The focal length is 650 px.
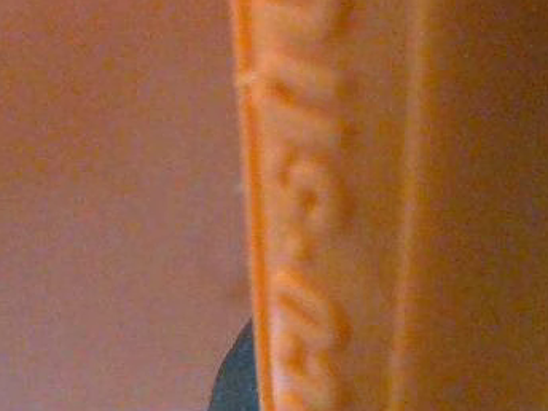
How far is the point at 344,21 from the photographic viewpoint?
0.05 meters

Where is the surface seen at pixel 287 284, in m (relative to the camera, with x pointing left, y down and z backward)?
(-0.001, 0.008, -0.064)

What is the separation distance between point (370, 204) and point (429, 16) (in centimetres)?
1.6

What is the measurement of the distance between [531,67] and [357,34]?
1.3 cm

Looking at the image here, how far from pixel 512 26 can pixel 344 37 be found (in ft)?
0.04

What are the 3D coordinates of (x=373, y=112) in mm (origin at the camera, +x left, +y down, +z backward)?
(-8, -8, -51)

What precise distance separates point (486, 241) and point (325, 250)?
0.050 ft

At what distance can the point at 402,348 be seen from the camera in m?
0.06

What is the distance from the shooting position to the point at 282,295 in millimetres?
65

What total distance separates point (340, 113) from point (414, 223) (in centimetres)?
1.1

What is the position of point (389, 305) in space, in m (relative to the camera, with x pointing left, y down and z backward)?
(-0.010, 0.009, -0.057)

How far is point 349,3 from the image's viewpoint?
49 millimetres

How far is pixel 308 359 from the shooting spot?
0.213ft

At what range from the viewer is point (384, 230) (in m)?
0.05

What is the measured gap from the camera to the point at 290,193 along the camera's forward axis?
0.198 ft

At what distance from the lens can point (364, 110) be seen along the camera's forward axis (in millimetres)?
52

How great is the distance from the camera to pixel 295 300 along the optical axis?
6.4 centimetres
